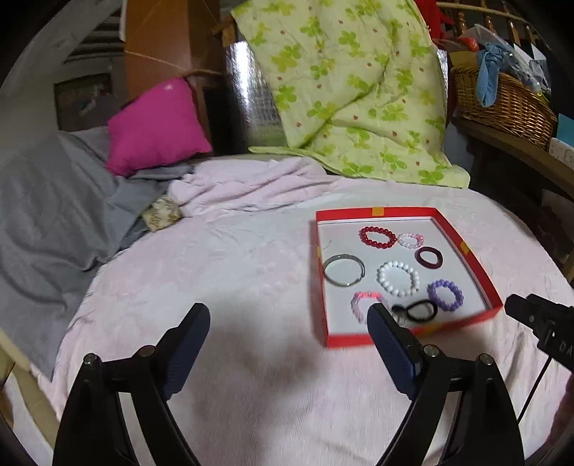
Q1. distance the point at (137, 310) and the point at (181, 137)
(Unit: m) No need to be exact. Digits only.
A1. 0.57

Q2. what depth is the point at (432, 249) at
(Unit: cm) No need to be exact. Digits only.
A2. 32

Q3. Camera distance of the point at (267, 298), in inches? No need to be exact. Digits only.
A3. 12

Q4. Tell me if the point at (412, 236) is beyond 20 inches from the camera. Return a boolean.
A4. False

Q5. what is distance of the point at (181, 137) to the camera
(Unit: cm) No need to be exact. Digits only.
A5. 61

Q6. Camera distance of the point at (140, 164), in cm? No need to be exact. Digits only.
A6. 58

